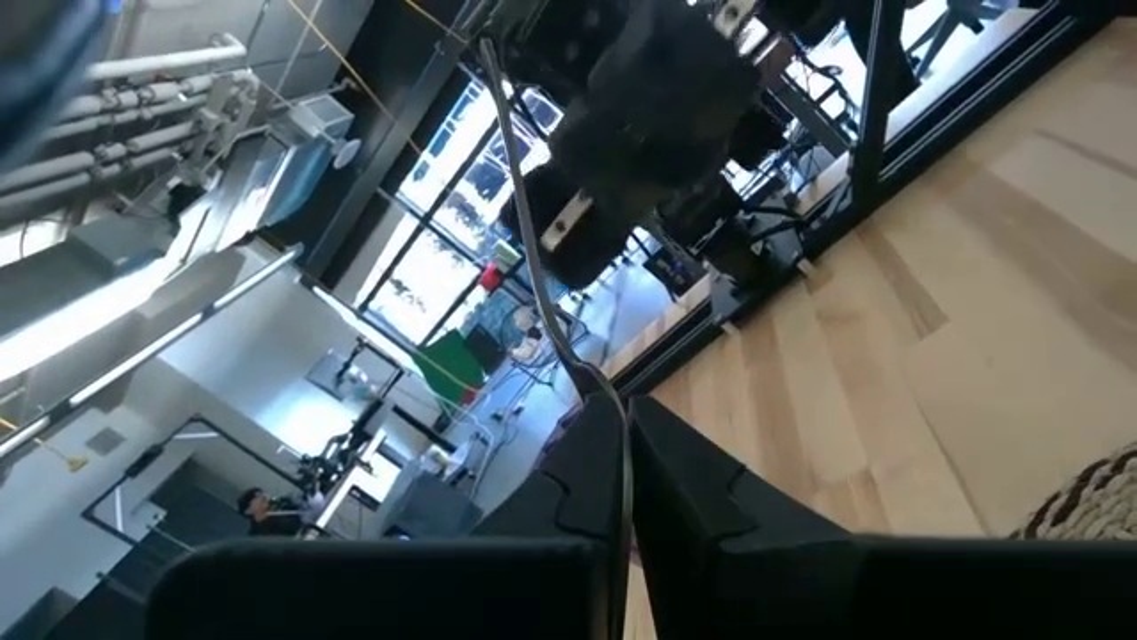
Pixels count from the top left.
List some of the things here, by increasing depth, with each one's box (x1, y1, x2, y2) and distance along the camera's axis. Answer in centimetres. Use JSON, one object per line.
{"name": "white ceiling pipe", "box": [43, 96, 208, 142], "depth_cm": 315.6}
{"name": "fluorescent ceiling light", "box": [0, 260, 172, 380], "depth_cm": 322.9}
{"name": "white ceiling pipe", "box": [0, 123, 194, 192], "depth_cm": 329.9}
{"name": "white ceiling pipe", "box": [0, 148, 176, 213], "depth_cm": 330.6}
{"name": "white ceiling pipe", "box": [59, 75, 215, 123], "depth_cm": 345.1}
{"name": "white ceiling pipe", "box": [85, 34, 247, 82], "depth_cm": 372.9}
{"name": "fluorescent ceiling light", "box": [311, 286, 421, 375], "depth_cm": 529.9}

